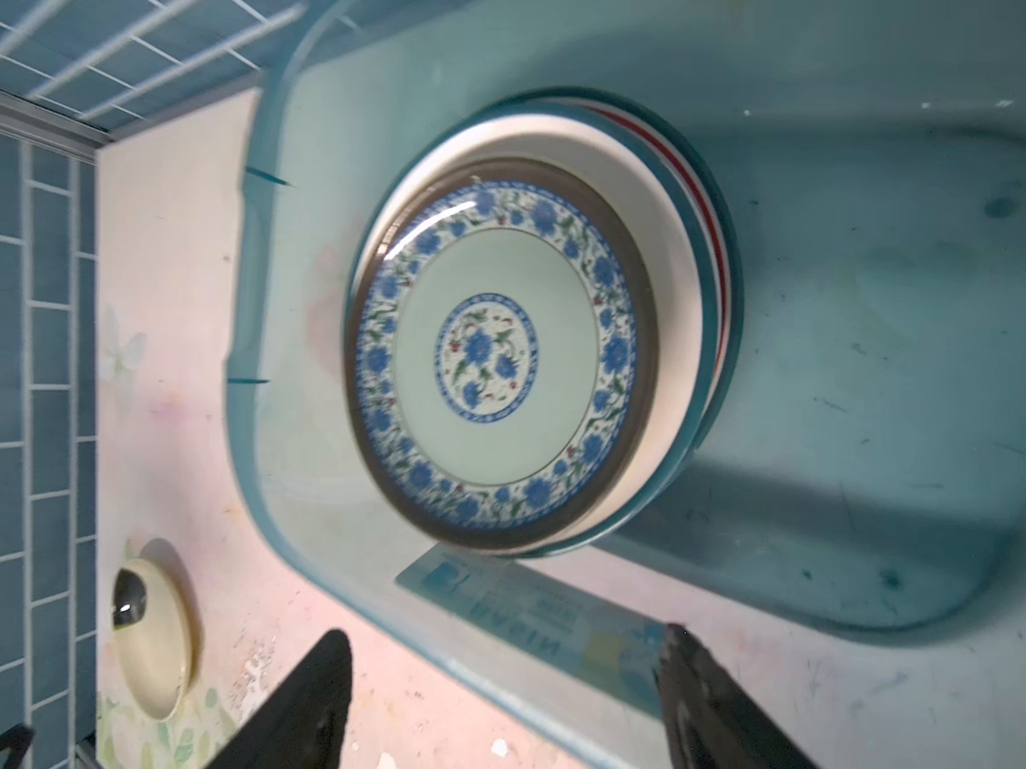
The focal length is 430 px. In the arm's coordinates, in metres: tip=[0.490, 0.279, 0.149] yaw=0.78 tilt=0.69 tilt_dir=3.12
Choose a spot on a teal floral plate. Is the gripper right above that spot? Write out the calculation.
Teal floral plate: pixel (498, 352)
Going straight down, the gripper lands at: (604, 537)
Error right in the picture: about -0.047 m
Error up in the picture: about 0.070 m
Picture right, in the arm's axes = (cos(yaw), sin(yaw)) = (cos(0.78), sin(0.78)) = (0.711, 0.703)
Picture up, in the arm's axes = (-sin(yaw), cos(yaw)) = (-0.703, 0.711)
Move = error right * picture right + error up * picture up = -0.047 * (0.711, 0.703) + 0.070 * (-0.703, 0.711) = (-0.083, 0.017) m
Target = tip + move = (0.490, 0.279) + (-0.083, 0.017) = (0.407, 0.296) m
Distance to move = sqrt((-0.083)^2 + 0.017^2) = 0.085 m
Lined up (within 0.02 m)? 0.085 >= 0.02, so no
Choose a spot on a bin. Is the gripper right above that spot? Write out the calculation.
Bin: pixel (871, 334)
Going straight down, the gripper lands at: (604, 537)
Error right in the picture: about 0.091 m
Error up in the picture: about 0.076 m
Picture right, in the arm's axes = (cos(yaw), sin(yaw)) = (cos(0.78), sin(0.78)) = (0.711, 0.703)
Picture up, in the arm's axes = (-sin(yaw), cos(yaw)) = (-0.703, 0.711)
Move = error right * picture right + error up * picture up = 0.091 * (0.711, 0.703) + 0.076 * (-0.703, 0.711) = (0.011, 0.118) m
Target = tip + move = (0.490, 0.279) + (0.011, 0.118) = (0.501, 0.397) m
Distance to move = sqrt(0.011^2 + 0.118^2) = 0.119 m
Lined up (within 0.02 m)? 0.119 >= 0.02, so no
